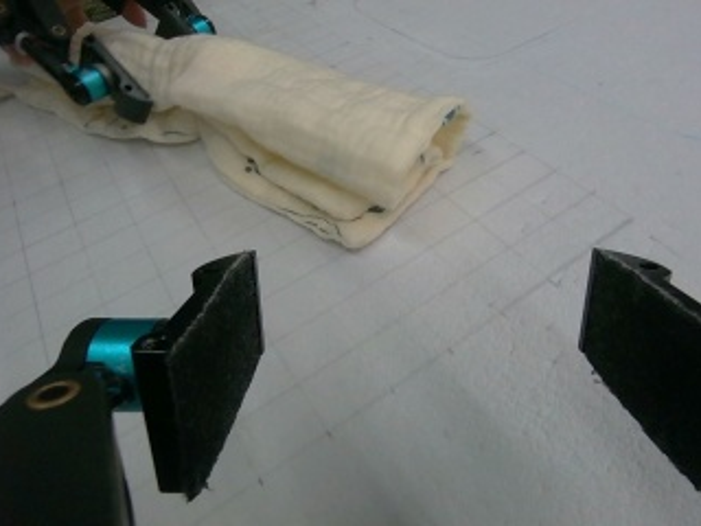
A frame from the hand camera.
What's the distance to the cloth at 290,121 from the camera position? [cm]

That's 19.7cm.

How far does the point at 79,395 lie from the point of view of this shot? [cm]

Roughly 6.4cm from the viewpoint.

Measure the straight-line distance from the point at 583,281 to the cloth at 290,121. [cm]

Somewhere around 13.0cm.

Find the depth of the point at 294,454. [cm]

I'd estimate 14.3cm.

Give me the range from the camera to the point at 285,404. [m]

0.154m or so.

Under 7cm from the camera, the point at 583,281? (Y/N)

N

